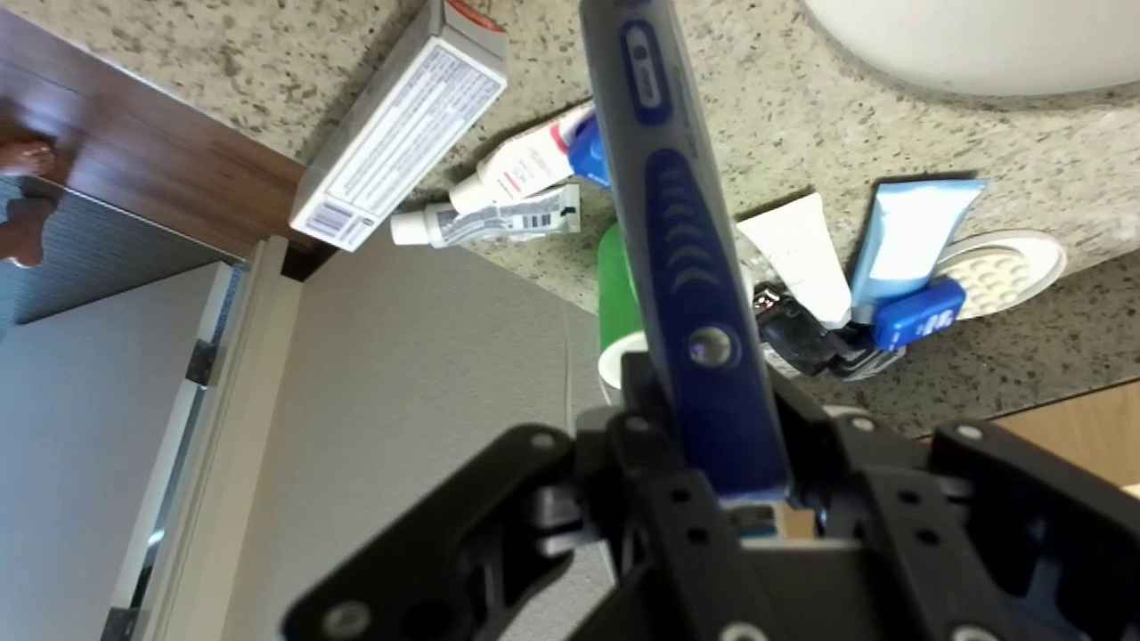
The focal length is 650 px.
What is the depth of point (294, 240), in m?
1.76
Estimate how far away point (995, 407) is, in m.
0.42
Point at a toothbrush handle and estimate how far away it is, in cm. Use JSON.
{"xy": [698, 319], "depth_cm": 14.0}
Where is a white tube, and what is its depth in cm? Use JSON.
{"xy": [785, 232], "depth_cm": 36.0}
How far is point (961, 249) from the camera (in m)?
0.39
